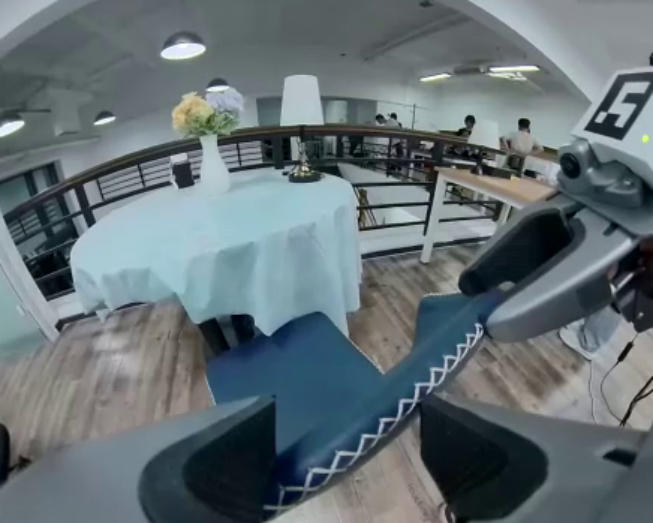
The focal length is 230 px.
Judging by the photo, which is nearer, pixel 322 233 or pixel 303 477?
pixel 303 477

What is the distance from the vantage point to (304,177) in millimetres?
855

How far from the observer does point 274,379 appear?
0.45 m

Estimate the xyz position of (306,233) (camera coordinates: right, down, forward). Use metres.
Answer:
(-0.044, -0.062, 0.497)

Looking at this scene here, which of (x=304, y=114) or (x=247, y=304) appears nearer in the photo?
(x=247, y=304)

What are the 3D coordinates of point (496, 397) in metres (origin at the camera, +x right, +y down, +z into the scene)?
(0.759, 0.600, 0.737)

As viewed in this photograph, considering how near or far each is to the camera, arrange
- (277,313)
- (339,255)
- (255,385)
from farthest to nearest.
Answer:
(339,255) > (277,313) > (255,385)

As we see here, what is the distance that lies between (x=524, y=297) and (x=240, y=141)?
5.073 feet

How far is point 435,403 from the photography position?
0.07 metres

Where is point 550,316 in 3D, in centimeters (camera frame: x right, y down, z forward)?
(11.3, 2.5, 8.1)

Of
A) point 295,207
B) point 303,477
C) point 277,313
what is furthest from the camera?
point 295,207

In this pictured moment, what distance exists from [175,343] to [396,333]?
1.23 meters

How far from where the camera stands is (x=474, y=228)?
2181mm

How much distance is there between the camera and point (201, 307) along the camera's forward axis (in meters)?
0.40

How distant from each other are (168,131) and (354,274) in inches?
240.17

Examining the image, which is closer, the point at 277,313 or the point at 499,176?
the point at 277,313

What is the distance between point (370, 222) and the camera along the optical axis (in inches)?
88.76

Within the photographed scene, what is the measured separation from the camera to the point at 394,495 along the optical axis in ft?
1.61

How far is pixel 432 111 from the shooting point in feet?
18.79

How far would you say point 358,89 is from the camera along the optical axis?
5178mm

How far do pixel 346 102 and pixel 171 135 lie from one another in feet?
14.09

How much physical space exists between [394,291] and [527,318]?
4.646 feet

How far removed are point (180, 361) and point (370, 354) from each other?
979 millimetres
